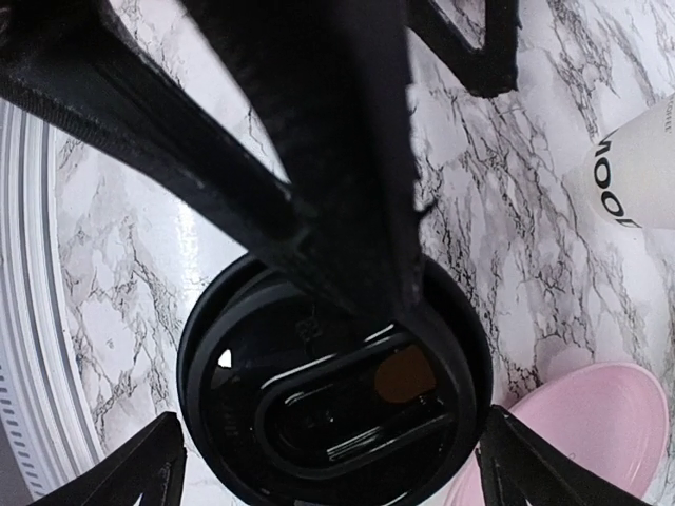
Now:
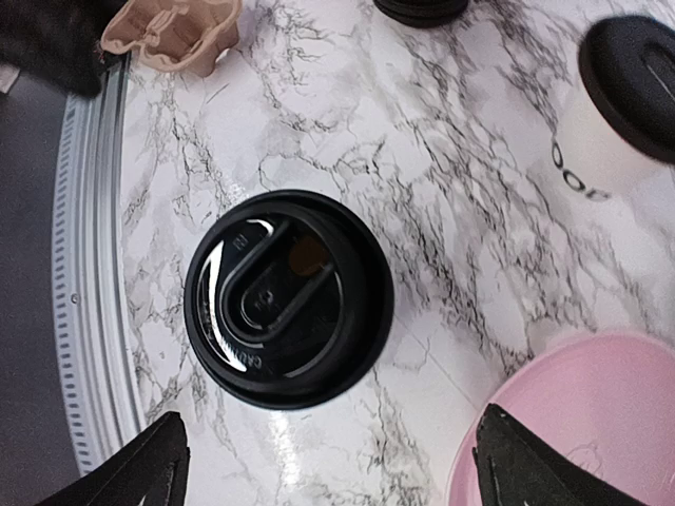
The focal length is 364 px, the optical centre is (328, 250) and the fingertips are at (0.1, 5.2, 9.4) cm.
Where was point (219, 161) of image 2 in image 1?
[194, 96]
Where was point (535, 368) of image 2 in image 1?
[538, 393]
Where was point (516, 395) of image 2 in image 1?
[520, 413]
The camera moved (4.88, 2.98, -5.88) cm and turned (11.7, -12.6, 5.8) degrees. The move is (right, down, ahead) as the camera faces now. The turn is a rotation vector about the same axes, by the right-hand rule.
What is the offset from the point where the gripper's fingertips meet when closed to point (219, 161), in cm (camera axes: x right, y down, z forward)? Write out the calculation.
In image 1: (194, 96)
Lens distortion: too large to triangulate
Estimated depth: about 29.3 cm
Right of the camera: about -9.2 cm
Down from the camera: about -7.5 cm
Offset = (right, down, depth) - fingertips = (-9.2, -7.5, 29.3) - (0.1, 5.2, 9.4) = (-9.3, -12.7, 19.9) cm
Between the fingers? no
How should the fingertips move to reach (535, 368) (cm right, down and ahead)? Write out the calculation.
In image 1: (538, 393)
Lens distortion: too large to triangulate
Estimated depth: about 18.6 cm
Right of the camera: about 12.3 cm
Down from the camera: about 7.1 cm
Offset = (right, down, depth) - fingertips = (12.3, 7.1, 18.6) - (0.1, 5.2, 9.4) = (12.2, 1.9, 9.2) cm
Between the fingers? no
